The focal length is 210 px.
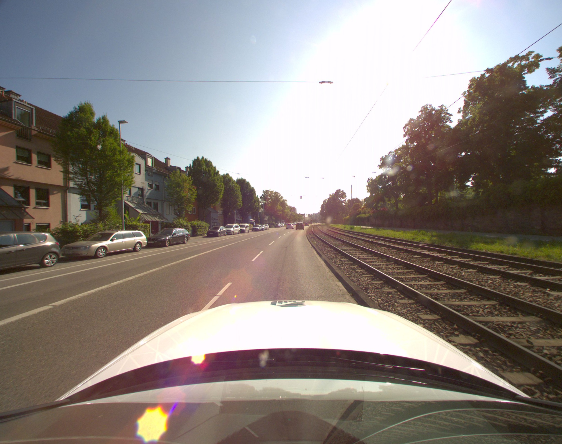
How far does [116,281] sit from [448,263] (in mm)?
10314

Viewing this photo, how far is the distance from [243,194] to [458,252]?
166 feet

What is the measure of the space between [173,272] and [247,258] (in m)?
3.04

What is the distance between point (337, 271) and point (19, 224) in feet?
62.5

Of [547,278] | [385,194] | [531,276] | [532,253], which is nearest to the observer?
[531,276]

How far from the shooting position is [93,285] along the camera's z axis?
5458 mm

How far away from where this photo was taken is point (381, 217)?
3876cm

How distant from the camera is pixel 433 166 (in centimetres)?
2967

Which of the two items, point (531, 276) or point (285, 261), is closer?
point (531, 276)

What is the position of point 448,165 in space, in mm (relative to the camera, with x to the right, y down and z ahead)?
(17870, -6000, 22989)

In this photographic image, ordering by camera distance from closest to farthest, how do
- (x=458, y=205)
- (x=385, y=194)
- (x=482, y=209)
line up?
(x=482, y=209) < (x=458, y=205) < (x=385, y=194)

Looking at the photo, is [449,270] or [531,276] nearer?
[531,276]

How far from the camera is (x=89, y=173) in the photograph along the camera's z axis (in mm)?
17312

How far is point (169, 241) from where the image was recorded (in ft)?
58.7

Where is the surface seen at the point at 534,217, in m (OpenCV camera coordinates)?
(15.96, -0.22, 13.43)

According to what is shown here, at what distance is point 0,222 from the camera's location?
12.2 metres

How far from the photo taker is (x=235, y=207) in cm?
4488

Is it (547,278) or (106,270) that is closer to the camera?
(547,278)

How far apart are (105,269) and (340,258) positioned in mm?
9237

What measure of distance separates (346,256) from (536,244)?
25.3 feet

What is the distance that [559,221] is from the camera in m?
12.2

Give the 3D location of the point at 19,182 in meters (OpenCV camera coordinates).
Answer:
(-18.94, -2.69, 15.00)

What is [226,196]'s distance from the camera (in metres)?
42.9
